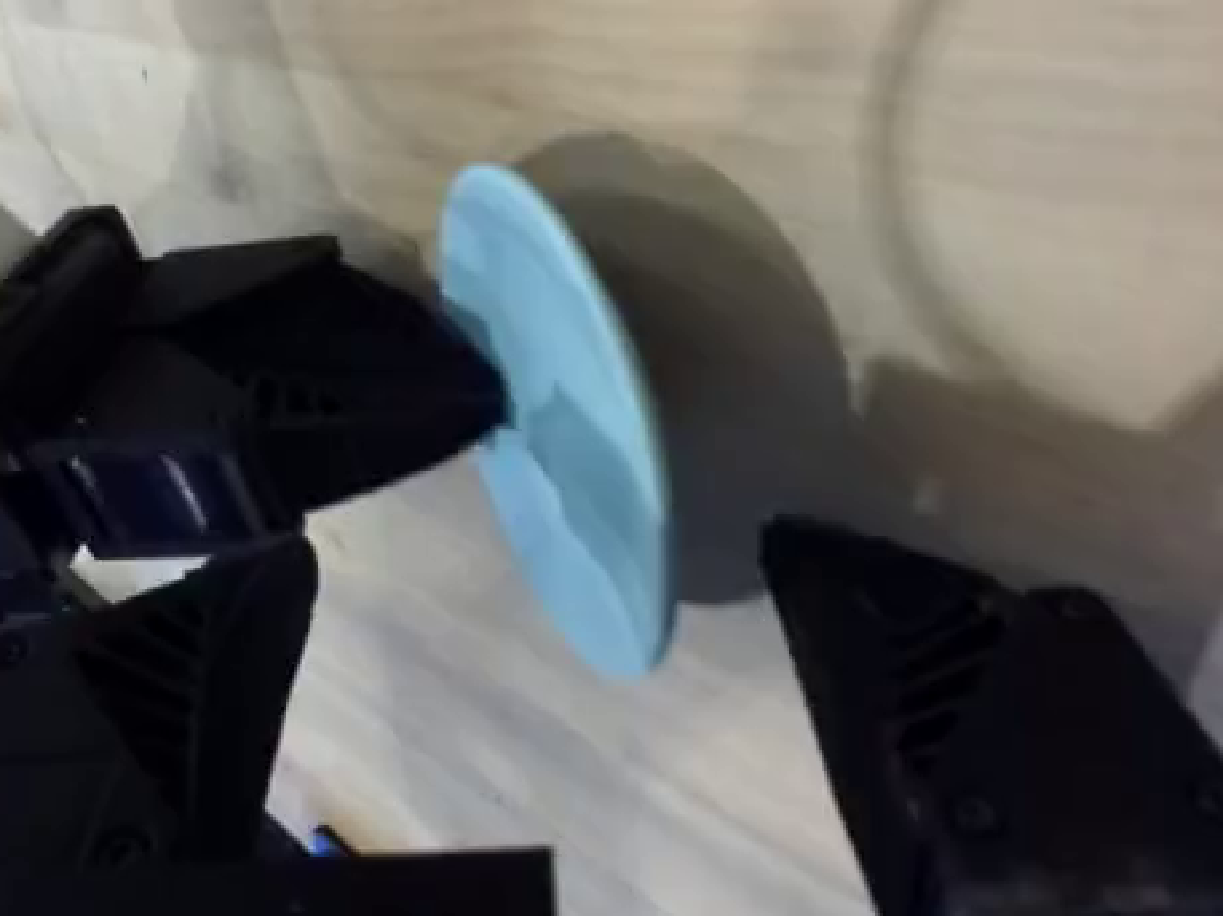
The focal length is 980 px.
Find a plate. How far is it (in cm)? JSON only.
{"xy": [571, 443], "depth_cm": 20.7}
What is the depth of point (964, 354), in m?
0.171
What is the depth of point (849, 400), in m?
0.191
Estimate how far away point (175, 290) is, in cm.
25.2
